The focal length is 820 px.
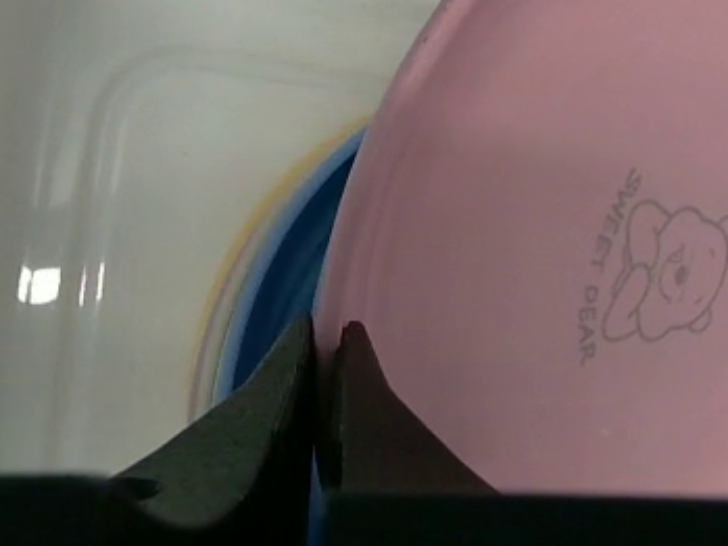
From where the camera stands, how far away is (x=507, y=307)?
0.164 m

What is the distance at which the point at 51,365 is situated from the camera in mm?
243

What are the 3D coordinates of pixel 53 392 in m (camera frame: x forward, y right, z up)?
(0.244, -0.093, -0.036)

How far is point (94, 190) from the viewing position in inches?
9.77

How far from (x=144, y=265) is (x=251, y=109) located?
0.198ft

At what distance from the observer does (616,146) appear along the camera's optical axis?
6.37 inches

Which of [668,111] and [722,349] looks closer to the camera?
[668,111]

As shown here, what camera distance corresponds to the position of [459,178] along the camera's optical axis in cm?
14.9

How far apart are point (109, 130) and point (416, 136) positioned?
0.465 ft

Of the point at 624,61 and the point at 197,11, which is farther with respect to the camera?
the point at 197,11

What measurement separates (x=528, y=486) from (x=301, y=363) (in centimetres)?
8.5

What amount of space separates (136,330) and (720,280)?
0.166 metres

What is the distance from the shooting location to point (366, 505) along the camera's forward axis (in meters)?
0.033

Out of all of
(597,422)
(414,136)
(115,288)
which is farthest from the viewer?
(115,288)

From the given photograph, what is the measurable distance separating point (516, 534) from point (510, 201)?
0.127 metres

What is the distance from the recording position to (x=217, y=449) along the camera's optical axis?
8.7cm

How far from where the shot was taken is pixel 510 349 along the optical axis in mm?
168

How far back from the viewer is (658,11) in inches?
6.09

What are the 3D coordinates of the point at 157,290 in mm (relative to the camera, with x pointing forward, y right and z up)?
(254, -64, -5)

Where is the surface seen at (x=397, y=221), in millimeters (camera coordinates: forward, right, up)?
(146, 6, 9)

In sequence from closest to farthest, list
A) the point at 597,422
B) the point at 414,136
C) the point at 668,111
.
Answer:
the point at 414,136 < the point at 668,111 < the point at 597,422

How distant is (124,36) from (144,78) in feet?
0.046
